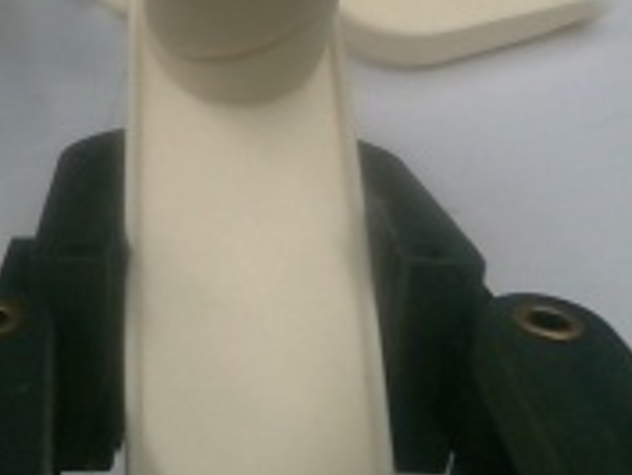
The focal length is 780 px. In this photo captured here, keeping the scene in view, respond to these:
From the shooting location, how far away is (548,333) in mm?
76

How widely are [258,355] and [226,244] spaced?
0.013 meters

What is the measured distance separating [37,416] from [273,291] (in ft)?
0.106

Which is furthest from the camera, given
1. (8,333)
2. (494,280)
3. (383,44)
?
(383,44)

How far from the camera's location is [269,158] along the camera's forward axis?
0.303 feet

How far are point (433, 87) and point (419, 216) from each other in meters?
0.216

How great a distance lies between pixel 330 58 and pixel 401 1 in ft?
0.777

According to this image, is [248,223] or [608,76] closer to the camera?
[248,223]

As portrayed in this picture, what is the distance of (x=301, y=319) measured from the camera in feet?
0.274

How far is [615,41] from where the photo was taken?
31.7 cm

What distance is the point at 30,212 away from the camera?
9.92 inches

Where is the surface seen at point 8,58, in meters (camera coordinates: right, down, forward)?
(-0.125, -0.073, 0.299)

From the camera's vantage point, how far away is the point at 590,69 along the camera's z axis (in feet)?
1.006

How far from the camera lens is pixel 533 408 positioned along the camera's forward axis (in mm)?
67

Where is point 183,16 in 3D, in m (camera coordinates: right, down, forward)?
(-0.016, -0.027, 0.091)

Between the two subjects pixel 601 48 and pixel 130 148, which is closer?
pixel 130 148

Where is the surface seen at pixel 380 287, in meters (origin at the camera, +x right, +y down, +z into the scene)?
(0.006, 0.005, 0.088)

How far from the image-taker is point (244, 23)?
91 millimetres

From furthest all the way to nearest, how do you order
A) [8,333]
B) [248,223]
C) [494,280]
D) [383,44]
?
[383,44] > [494,280] > [248,223] > [8,333]

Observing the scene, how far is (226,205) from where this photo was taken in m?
0.089

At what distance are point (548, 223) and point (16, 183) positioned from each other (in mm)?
176

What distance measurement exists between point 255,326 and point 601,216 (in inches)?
8.10
